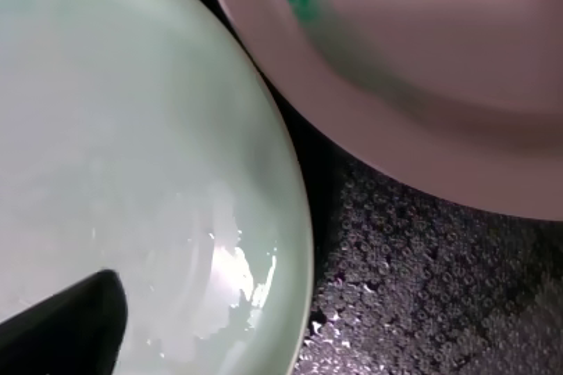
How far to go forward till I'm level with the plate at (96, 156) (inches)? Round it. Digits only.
3

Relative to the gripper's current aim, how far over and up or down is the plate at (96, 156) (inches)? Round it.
left 3 and up 0

